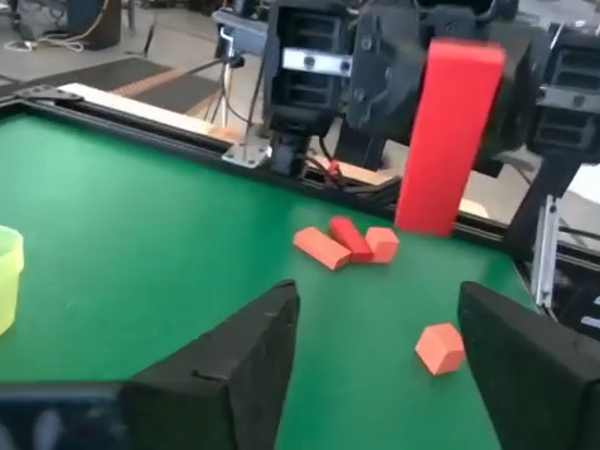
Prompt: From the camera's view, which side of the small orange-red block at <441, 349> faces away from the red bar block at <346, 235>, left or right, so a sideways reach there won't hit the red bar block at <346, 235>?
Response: right

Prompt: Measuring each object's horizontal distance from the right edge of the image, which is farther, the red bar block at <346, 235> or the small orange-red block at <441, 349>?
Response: the red bar block

